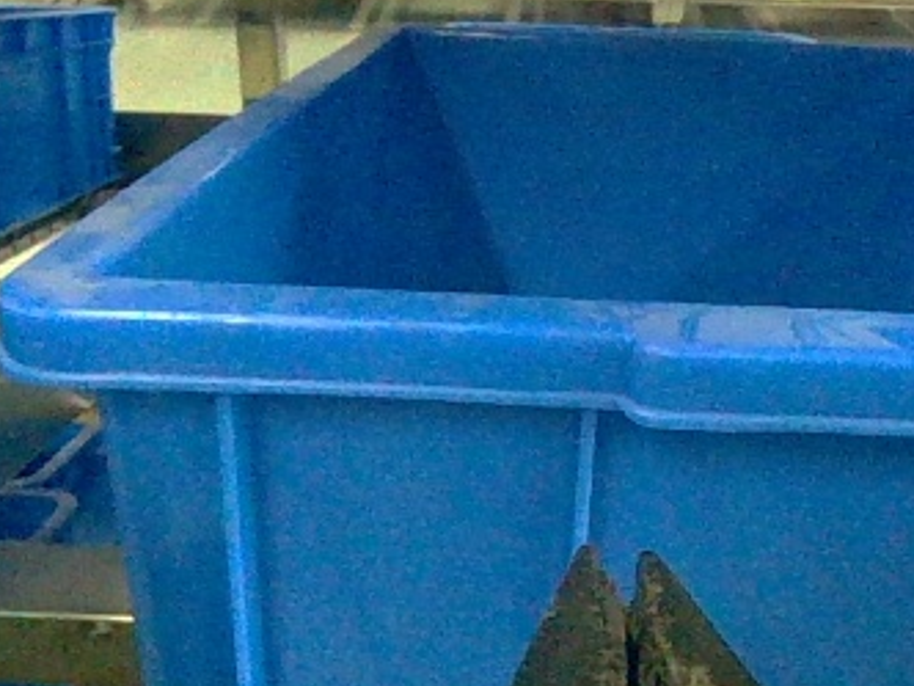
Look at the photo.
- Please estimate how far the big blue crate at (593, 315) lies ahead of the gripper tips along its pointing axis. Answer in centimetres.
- 9.6 cm.
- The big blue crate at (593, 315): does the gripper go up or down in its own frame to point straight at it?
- Down.
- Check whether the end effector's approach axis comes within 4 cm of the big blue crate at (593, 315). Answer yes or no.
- Yes.
